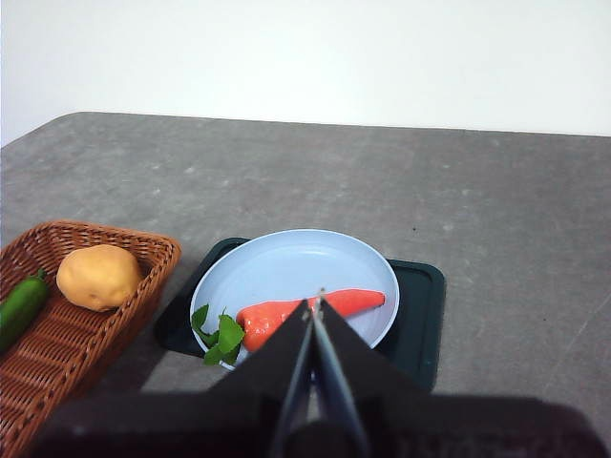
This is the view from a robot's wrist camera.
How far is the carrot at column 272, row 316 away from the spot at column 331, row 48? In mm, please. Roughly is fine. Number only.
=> 511
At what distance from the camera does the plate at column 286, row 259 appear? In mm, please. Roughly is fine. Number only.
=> 478
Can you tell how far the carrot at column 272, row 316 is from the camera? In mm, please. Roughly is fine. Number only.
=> 373
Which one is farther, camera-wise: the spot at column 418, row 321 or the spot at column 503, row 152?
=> spot at column 503, row 152
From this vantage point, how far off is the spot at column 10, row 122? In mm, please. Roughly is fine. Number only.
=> 1031
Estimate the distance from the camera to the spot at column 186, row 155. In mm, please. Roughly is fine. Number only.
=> 742
